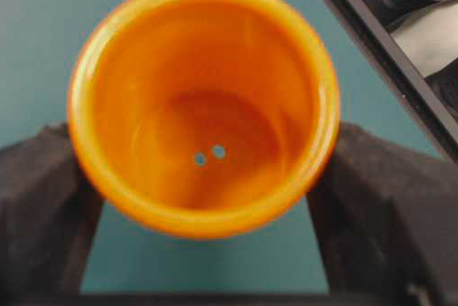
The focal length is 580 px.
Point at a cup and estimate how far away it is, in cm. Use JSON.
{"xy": [204, 106], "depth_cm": 17.2}
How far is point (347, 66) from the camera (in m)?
0.217
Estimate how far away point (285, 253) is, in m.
0.202
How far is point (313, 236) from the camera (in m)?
0.205
